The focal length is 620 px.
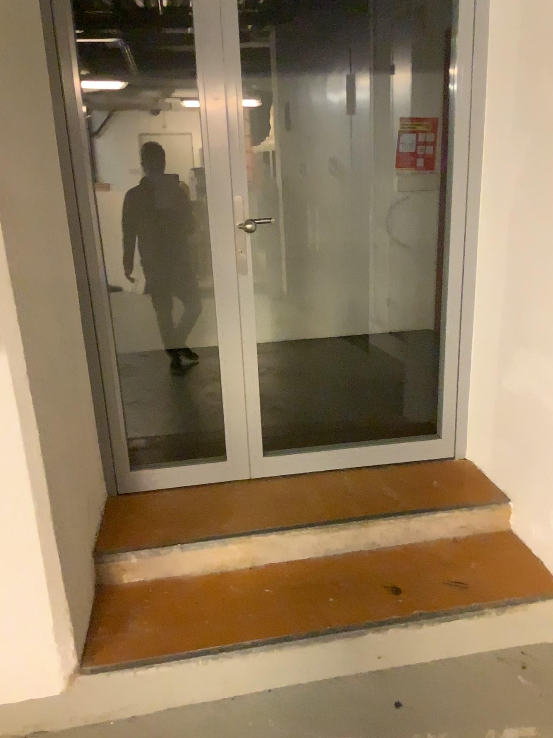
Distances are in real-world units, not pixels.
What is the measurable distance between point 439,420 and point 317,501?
0.68 m

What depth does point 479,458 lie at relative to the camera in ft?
8.27

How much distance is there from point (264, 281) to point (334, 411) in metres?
1.66

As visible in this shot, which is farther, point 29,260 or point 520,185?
point 520,185

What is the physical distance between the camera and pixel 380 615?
195cm

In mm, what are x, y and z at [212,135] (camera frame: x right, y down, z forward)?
(-224, -816, 2146)

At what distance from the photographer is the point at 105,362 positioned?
7.67 feet

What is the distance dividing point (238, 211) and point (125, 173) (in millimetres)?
451

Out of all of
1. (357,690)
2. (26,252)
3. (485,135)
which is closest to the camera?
(26,252)

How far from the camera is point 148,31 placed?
3912 millimetres

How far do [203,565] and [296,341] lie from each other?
2.76m

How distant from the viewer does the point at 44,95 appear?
1945mm

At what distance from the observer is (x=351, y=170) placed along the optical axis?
443 centimetres

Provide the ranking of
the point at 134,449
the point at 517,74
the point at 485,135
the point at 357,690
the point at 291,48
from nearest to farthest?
the point at 357,690 < the point at 517,74 < the point at 485,135 < the point at 134,449 < the point at 291,48

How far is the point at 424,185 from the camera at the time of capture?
4557 millimetres

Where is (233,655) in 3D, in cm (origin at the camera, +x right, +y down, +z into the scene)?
(-13, 86, 186)

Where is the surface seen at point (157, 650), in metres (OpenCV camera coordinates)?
(-0.36, 0.84, 1.86)

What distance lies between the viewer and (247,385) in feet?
7.96

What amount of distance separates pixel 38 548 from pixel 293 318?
3.28m

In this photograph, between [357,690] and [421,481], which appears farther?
[421,481]

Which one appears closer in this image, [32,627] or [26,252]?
[26,252]

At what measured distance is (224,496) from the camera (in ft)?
8.15

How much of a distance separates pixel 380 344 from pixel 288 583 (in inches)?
116
